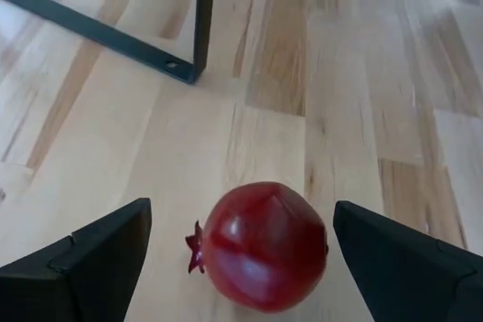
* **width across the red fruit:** 46 millimeters.
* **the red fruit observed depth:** 98 millimeters.
